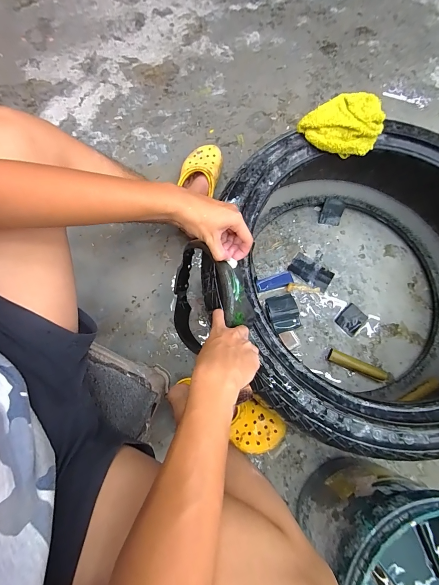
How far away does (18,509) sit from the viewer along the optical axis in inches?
10.50

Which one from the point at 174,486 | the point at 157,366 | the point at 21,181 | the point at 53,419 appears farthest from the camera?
the point at 157,366

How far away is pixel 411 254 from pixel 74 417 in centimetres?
88.7

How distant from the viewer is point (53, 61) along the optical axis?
957mm

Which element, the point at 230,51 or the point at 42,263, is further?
the point at 230,51

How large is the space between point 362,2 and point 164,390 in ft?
5.061

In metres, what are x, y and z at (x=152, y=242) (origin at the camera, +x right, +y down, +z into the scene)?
(-0.186, -0.137, 0.781)

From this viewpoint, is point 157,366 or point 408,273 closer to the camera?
point 157,366

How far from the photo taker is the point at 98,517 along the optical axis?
0.971 ft

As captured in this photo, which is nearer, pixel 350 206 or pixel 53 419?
pixel 53 419

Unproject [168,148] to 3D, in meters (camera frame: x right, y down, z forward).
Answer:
(-0.158, -0.446, 0.872)

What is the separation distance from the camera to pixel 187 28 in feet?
3.307

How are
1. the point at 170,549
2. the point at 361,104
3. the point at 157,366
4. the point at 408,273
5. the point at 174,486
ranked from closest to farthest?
1. the point at 170,549
2. the point at 174,486
3. the point at 361,104
4. the point at 157,366
5. the point at 408,273

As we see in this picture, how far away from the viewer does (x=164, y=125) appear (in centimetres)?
89.3

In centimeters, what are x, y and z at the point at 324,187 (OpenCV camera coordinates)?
(30.0, -30.1, 80.6)

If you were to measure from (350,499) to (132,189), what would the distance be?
58.2 centimetres

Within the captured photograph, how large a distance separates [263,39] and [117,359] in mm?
1187

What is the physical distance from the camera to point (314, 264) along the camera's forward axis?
2.552 feet

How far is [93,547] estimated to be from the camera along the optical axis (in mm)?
278

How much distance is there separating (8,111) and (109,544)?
53.0 cm

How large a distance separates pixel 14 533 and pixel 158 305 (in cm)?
51.7

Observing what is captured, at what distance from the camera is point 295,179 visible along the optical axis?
0.804 metres

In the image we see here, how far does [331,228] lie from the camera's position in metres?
0.811
